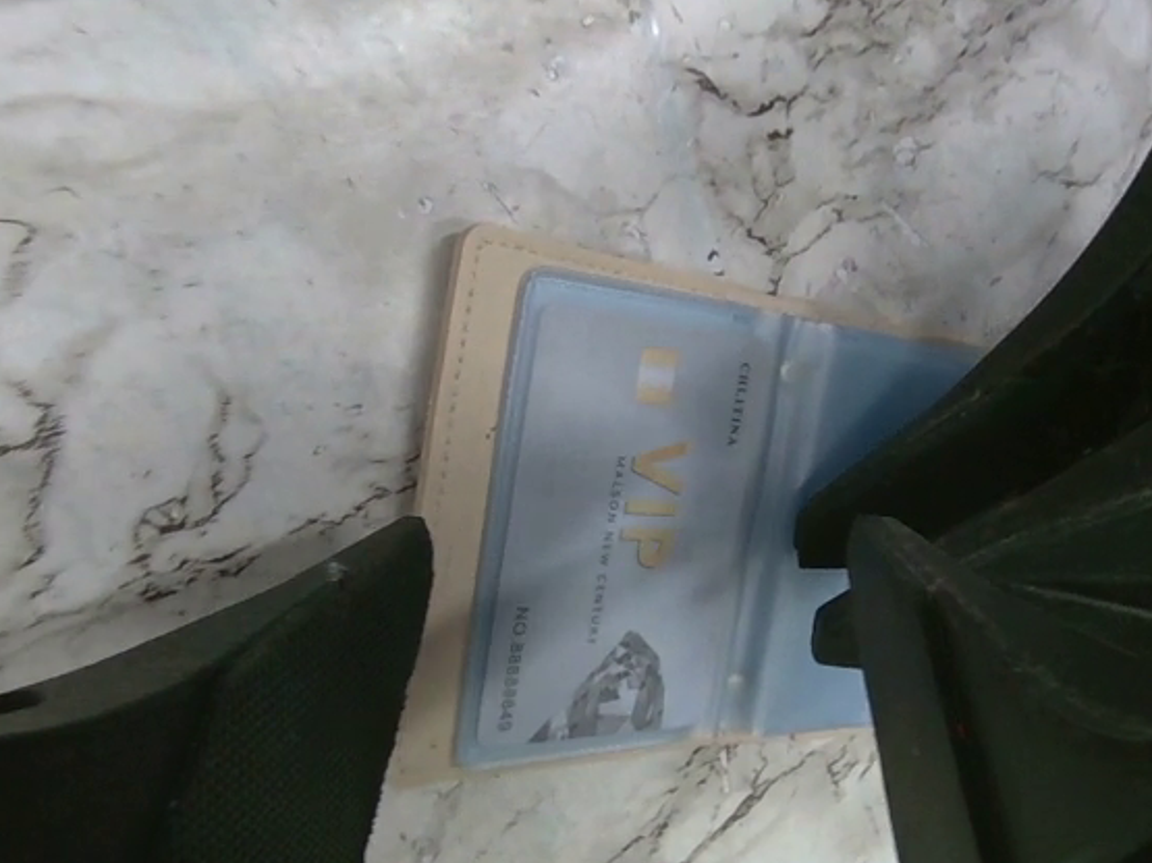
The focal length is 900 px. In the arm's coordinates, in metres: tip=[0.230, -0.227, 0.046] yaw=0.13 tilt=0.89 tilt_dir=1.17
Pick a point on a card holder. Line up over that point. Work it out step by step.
Card holder: at (696, 403)
Spot straight below the gripper: (554, 498)
Offset right in the image ≈ 0.030 m
Offset up in the image ≈ 0.017 m
Image right, in the arm's axes = (cos(yaw), sin(yaw)) = (cos(0.13), sin(0.13)) = (0.992, 0.130)
Image up, in the arm's axes = (-sin(yaw), cos(yaw)) = (-0.130, 0.992)
Move = offset right · image right + offset up · image up = 0.030 · (0.992, 0.130) + 0.017 · (-0.130, 0.992) = (0.028, 0.021) m
Goal = tip + move = (0.230, -0.227) + (0.028, 0.021) = (0.258, -0.206) m
Distance to move = √(0.028² + 0.021²) = 0.035 m
Lined up before the move (within 0.02 m)? 0.035 ≥ 0.02, so no
